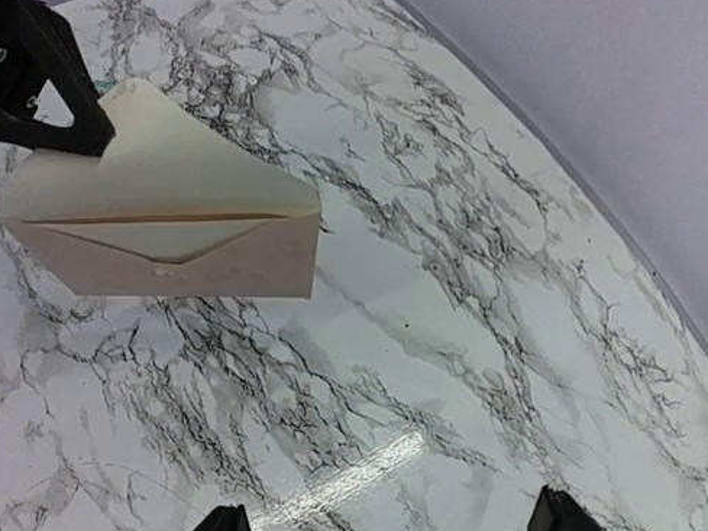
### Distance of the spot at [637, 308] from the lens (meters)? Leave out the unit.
0.431

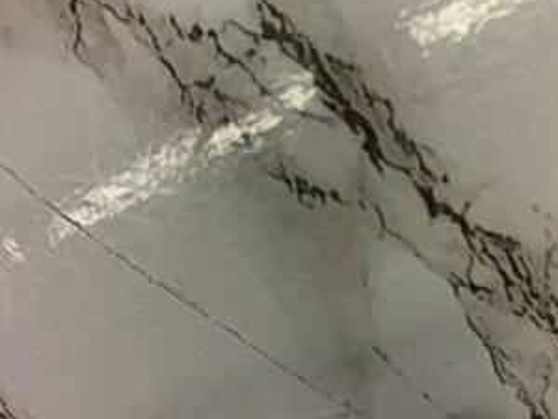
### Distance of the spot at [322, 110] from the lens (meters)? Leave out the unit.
0.106

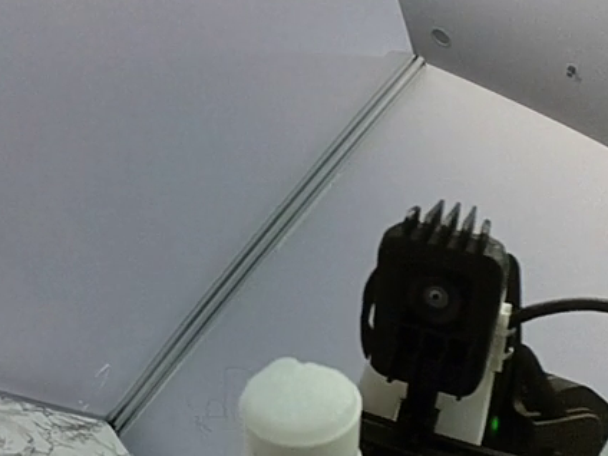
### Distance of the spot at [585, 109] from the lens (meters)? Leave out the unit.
2.030

